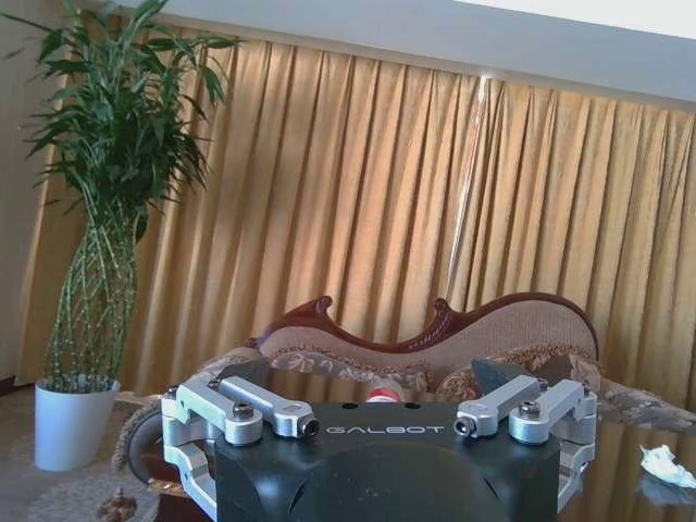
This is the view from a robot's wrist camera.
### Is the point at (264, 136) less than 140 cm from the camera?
No

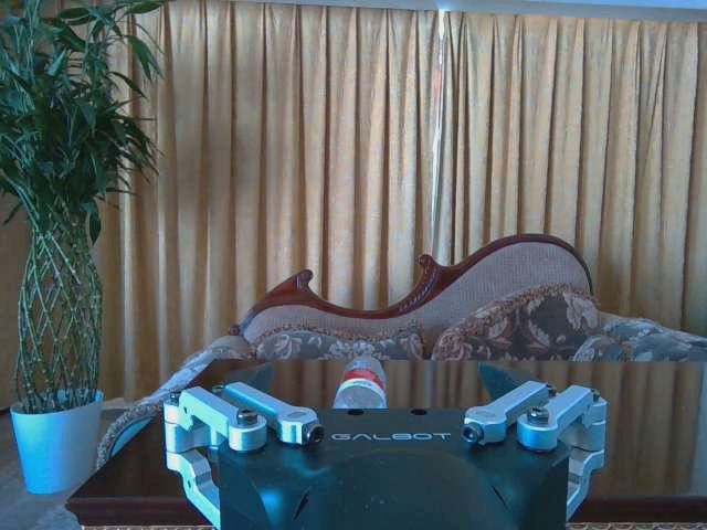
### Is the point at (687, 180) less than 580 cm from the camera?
Yes

